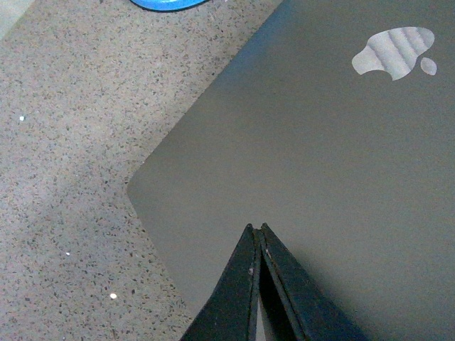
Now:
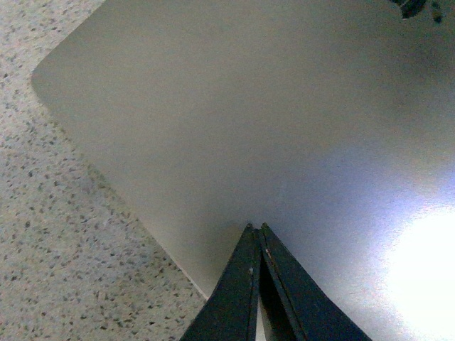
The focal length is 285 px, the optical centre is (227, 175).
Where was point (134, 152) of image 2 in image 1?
[206, 238]
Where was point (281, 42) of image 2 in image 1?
[305, 151]
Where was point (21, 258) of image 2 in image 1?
[132, 319]
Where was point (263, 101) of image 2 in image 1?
[296, 197]
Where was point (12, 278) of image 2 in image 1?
[127, 334]
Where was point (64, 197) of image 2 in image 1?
[157, 271]
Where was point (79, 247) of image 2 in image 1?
[173, 309]
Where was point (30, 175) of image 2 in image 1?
[131, 256]
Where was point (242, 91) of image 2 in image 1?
[280, 190]
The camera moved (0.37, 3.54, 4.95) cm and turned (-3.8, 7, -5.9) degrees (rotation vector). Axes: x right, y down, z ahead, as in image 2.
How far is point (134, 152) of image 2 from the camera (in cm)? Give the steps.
In image 1: (206, 238)
Lens distortion: small
Corrected for the turn = (206, 238) rotated by (3.8, -7, 5.9) degrees = (166, 215)
Shift in y = 215 - 152 = 63 px
Pixels from centre = 215 - 175 = 40 px
Depth = (focal length * move down - pixels from centre * move ahead) / shift = (285 * 3.54 - 40 * 4.95) / 63 = (1008.9 - 198) / 63 = 810.9 / 63 = 12.9 cm
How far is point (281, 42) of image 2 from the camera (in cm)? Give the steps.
In image 1: (305, 151)
Lens distortion: small
Corrected for the turn = (305, 151) rotated by (3.8, -7, 5.9) degrees = (272, 139)
Shift in y = 139 - 42 = 97 px
Pixels from centre = 139 - 175 = -36 px
Depth = (focal length * move down - pixels from centre * move ahead) / shift = (285 * 3.54 - (-36) * 4.95) / 97 = (1008.9 - (-178.2)) / 97 = 1187.1 / 97 = 12.2 cm
